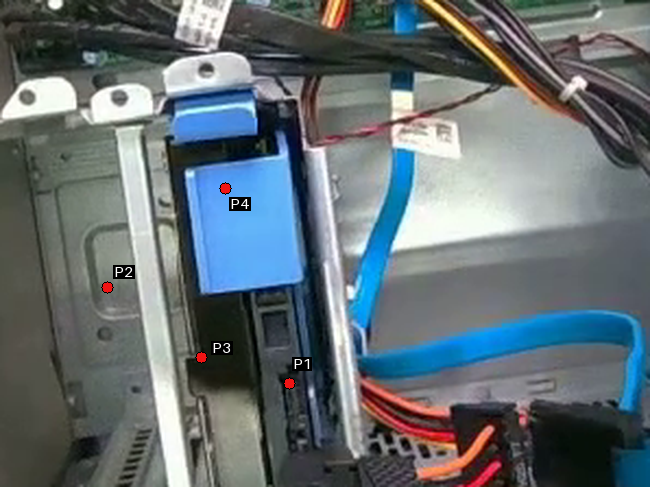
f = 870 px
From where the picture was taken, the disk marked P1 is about seven inches away.
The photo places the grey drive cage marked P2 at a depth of thirteen inches.
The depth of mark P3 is seven inches.
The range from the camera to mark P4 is seven inches.
